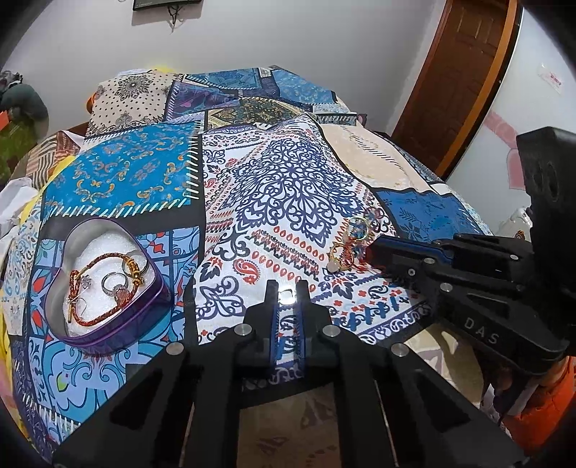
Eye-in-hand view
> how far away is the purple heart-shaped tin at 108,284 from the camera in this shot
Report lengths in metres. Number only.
0.108
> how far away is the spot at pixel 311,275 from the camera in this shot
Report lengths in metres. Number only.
0.134
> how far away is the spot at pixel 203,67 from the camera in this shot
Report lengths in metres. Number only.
1.007
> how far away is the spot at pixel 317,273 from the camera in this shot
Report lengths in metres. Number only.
0.135
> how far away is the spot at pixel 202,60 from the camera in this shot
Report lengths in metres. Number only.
0.969
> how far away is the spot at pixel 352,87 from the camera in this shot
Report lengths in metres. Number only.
1.495
